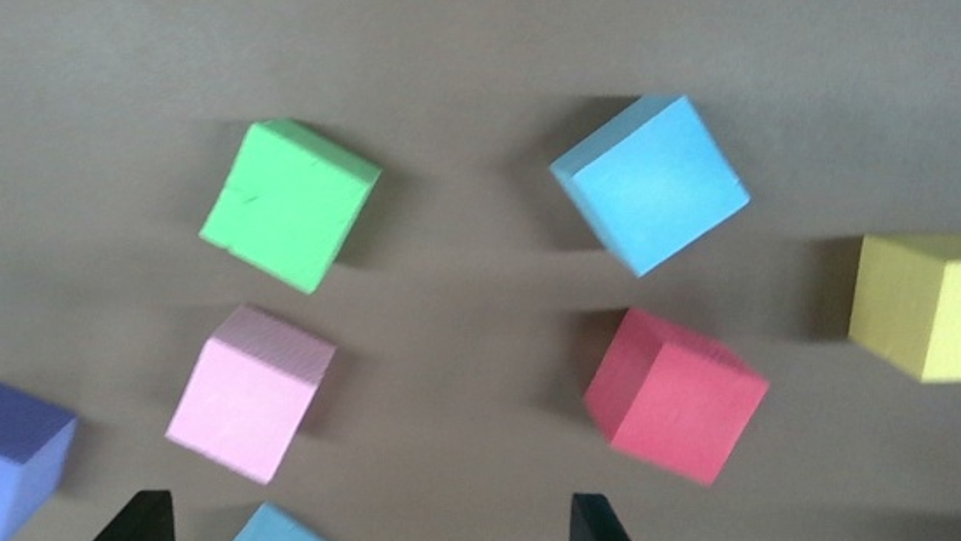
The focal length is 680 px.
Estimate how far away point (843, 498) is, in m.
0.415
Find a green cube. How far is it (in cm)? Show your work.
Location: (294, 192)
Edge pixels: (231, 171), (348, 232)
Size in the image = √((348 − 231)² + (232 − 171)²) = 132 px
Real size ≈ 6.1 cm
Distance from the camera = focal length × real size ÷ size in the image = 680 × 6.1 ÷ 132 = 31.4 cm
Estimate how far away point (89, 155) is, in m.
0.371
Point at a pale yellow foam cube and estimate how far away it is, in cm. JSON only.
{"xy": [907, 305], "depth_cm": 33.7}
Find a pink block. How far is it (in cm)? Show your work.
Location: (673, 399)
Edge pixels: (603, 362), (739, 432)
Size in the image = √((739 − 603)² + (432 − 362)²) = 153 px
Real size ≈ 7.7 cm
Distance from the camera = focal length × real size ÷ size in the image = 680 × 7.7 ÷ 153 = 34.2 cm
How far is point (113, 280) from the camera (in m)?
0.390
